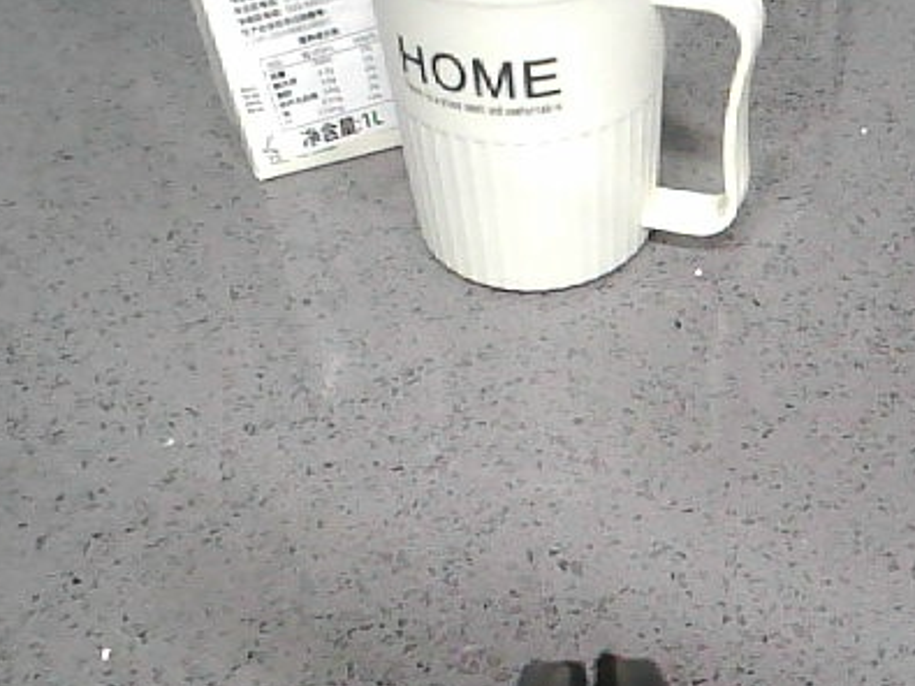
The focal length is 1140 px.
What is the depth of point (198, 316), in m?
0.341
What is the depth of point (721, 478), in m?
0.295
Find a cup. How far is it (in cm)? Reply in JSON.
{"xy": [524, 45], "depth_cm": 28.1}
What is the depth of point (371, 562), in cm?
27.9
